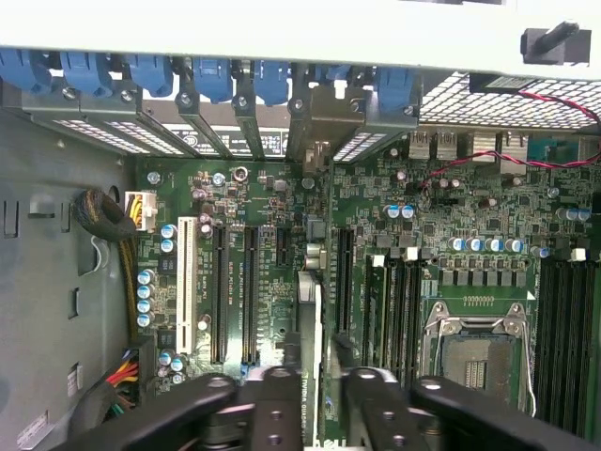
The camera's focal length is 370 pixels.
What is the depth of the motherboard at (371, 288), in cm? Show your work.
True size ≈ 30.9 cm
Opposite edges: (138, 290), (593, 287)
Size in the image = √((593 - 138)² + (290 - 287)²) = 455 px
Distance from the camera = focal length · true size / size in the image = 370 · 30.9 / 455 = 25.1 cm
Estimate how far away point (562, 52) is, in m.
0.10
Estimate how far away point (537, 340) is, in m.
0.26
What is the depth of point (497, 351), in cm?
25.5
